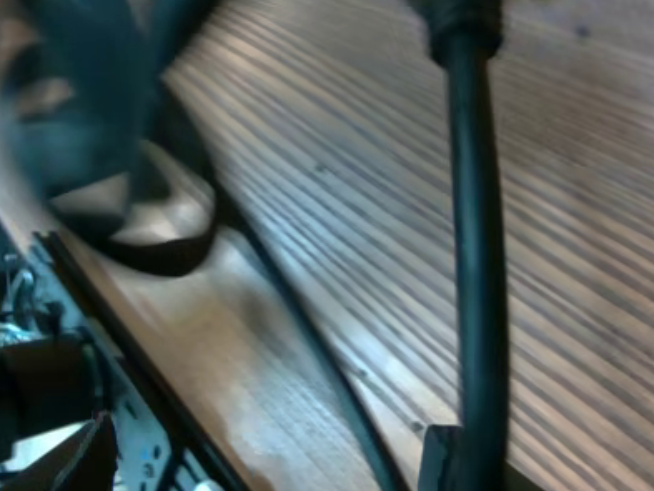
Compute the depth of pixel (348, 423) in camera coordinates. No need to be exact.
10 inches

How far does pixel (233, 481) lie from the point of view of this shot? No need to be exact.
12 inches

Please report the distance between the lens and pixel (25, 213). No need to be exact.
19 inches

